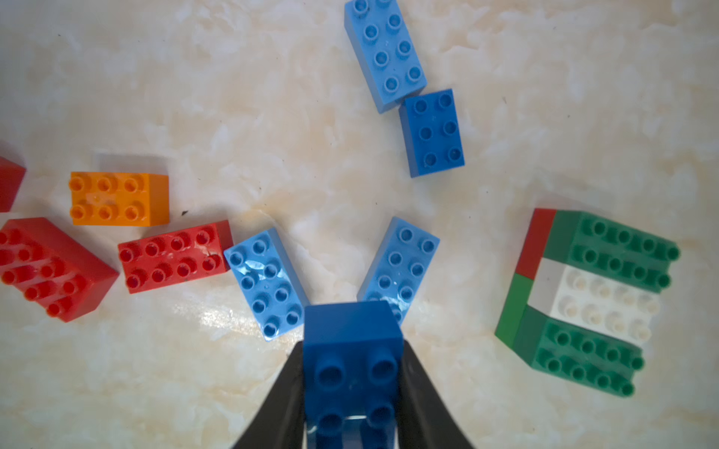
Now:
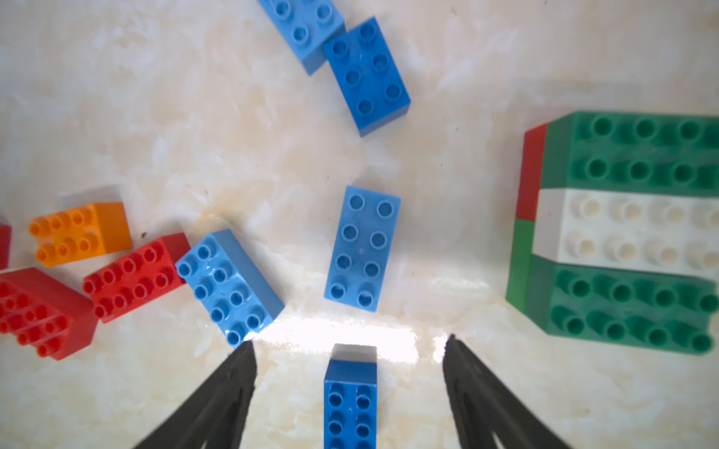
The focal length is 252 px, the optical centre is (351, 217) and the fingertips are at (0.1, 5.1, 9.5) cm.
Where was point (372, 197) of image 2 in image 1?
[419, 233]
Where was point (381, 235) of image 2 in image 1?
[420, 267]
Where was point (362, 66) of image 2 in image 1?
[434, 126]
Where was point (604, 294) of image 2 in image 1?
[576, 346]
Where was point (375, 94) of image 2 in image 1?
[439, 151]
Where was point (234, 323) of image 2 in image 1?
[270, 316]
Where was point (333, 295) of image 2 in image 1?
[370, 309]
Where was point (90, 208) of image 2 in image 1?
[144, 178]
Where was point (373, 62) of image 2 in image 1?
[445, 126]
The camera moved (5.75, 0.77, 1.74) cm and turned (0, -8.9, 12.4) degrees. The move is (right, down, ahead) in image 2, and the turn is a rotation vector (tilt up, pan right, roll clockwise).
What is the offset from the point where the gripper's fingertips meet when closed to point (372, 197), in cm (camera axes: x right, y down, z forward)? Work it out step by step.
In image 1: (419, 233)
Lens distortion: small
Corrected for the turn = (419, 233) rotated by (0, 8.9, -12.4) degrees = (465, 214)
Disparity in x = 465 - 372 = 93 px
Pixels from centre = 465 - 351 = 114 px
Depth = (focal length × move right - pixels from centre × move ahead) / disparity = (252 × 5.75 - 114 × 1.74) / 93 = (1449 - 198.36) / 93 = 1250.64 / 93 = 13.4 cm
Right of the camera = (x - centre x) × depth / focal length = (372 - 351) × 13.4 / 252 = 1.1 cm
Down from the camera = (y - centre y) × depth / focal length = (197 - 217) × 13.4 / 252 = -1.1 cm
Offset = (right, down, depth) - fingertips = (1.1, -1.1, 13.4) - (0.1, 5.1, 9.5) = (1.0, -6.2, 3.9) cm
Between the fingers? no
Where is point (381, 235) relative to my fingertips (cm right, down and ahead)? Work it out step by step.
In image 1: (420, 267)
Lens distortion: small
Corrected for the turn = (420, 267) rotated by (0, 8.9, -12.4) degrees = (474, 249)
Disparity in x = 474 - 381 = 93 px
Pixels from centre = 474 - 351 = 123 px
Depth = (focal length × move right - pixels from centre × move ahead) / disparity = (252 × 5.75 - 123 × 1.74) / 93 = (1449 - 214.02) / 93 = 1234.98 / 93 = 13.3 cm
Right of the camera = (x - centre x) × depth / focal length = (381 - 351) × 13.3 / 252 = 1.6 cm
Down from the camera = (y - centre y) × depth / focal length = (235 - 217) × 13.3 / 252 = 1.0 cm
Offset = (right, down, depth) - fingertips = (1.6, 1.0, 13.3) - (0.1, 5.1, 9.5) = (1.5, -4.1, 3.8) cm
Between the fingers? no
